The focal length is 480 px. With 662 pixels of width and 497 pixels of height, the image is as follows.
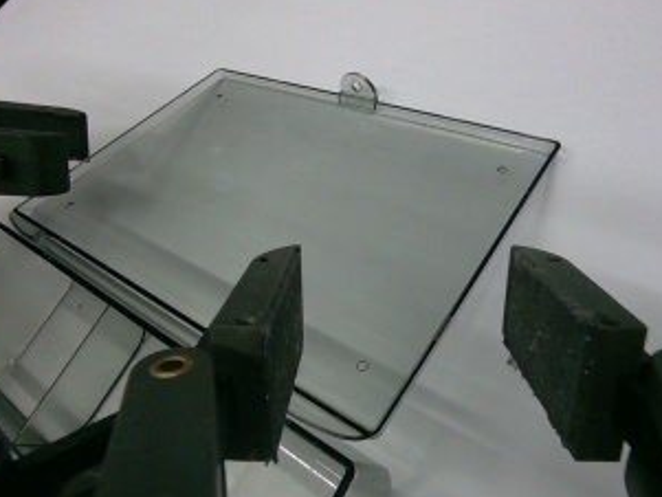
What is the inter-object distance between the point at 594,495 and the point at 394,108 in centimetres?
16.0

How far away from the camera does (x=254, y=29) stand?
27.5 cm

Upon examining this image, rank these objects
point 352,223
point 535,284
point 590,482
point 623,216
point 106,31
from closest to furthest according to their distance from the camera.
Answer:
1. point 535,284
2. point 590,482
3. point 623,216
4. point 352,223
5. point 106,31

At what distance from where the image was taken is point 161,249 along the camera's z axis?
0.736 ft

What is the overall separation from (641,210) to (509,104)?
0.066m

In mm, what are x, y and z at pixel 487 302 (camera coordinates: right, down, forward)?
(52, 18, 156)

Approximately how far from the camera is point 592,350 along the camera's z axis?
6.6 centimetres

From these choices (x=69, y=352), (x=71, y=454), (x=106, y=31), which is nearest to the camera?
(x=71, y=454)

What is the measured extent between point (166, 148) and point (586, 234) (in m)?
0.206

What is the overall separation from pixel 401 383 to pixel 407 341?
0.56 inches

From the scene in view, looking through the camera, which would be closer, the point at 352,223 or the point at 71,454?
the point at 71,454

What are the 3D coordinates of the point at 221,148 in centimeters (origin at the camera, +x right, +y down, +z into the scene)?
(-5.4, -4.9, 24.1)

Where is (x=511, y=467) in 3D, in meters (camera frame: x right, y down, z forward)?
(0.052, 0.063, 0.133)

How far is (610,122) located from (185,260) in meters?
0.180

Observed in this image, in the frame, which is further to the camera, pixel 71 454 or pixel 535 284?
pixel 535 284

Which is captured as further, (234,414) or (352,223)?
(352,223)

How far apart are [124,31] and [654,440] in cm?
36.7

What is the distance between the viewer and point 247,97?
0.820ft

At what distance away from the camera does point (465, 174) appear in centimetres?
18.1

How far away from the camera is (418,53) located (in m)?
0.218

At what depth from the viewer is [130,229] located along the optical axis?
23.8cm

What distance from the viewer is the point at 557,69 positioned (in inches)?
7.30

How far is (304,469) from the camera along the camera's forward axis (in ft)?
0.505
